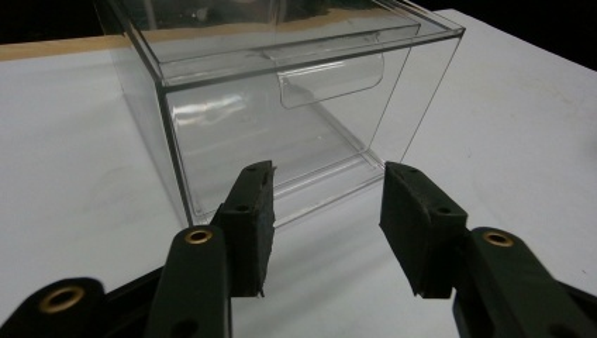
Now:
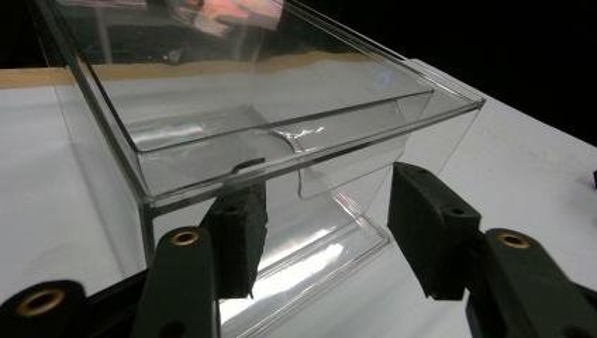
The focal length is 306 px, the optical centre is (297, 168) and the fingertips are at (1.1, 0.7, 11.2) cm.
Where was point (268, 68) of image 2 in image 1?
[289, 27]
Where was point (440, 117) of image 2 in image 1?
[409, 42]
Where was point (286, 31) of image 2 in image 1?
out of view
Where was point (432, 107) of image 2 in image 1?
[411, 35]
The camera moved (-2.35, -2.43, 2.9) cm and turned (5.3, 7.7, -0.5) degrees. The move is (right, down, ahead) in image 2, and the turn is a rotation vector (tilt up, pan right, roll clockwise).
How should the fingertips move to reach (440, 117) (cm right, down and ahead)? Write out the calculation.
Match in image 1: (409, 42)
Lens distortion: small
Corrected for the turn = (409, 42) rotated by (-5.3, -7.7, 0.5) degrees = (362, 79)
Disparity in x = 362 - 440 = -78 px
Pixels from centre = 362 - 297 = 65 px
Depth = (focal length · move right - pixels from centre · move ahead) / disparity = (306 · (-2.35) - 65 · 2.9) / (-78) = (-719.1 - 188.5) / (-78) = -907.6 / (-78) = 11.6 cm
Right of the camera = (x - centre x) · depth / focal length = (440 - 297) · 11.6 / 306 = 5.4 cm
Down from the camera = (y - centre y) · depth / focal length = (117 - 168) · 11.6 / 306 = -1.9 cm
From the fingertips = (right, down, depth) - fingertips = (5.4, -1.9, 11.6) - (1.1, 0.7, 11.2) = (4.3, -2.6, 0.4) cm
Is that point where the fingertips would close? no
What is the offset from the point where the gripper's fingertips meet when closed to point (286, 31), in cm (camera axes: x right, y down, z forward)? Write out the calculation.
Match in image 1: out of view, so can't triangulate
Depth ≈ 24.0 cm
Right of the camera = (x - centre x) · depth / focal length = (286 - 297) · 24.0 / 306 = -0.9 cm
Down from the camera = (y - centre y) · depth / focal length = (31 - 168) · 24.0 / 306 = -10.7 cm
From the fingertips = (right, down, depth) - fingertips = (-0.9, -10.7, 24.0) - (1.1, 0.7, 11.2) = (-2.0, -11.4, 12.8) cm
Is that point where the fingertips would close? no
